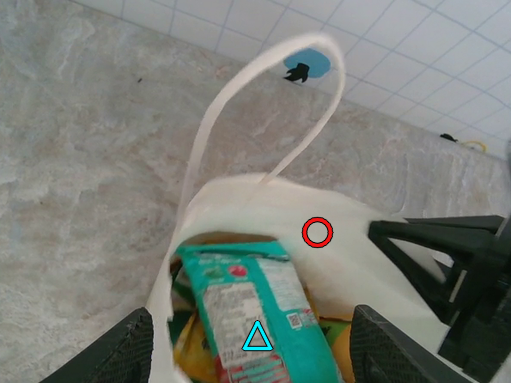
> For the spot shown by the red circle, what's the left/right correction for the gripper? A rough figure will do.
Something like 2 inches to the right.
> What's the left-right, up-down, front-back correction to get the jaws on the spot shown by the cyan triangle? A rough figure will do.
It's 0 inches to the right, 5 inches down and 4 inches forward.
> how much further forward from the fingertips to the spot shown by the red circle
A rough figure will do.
Approx. 7 inches.
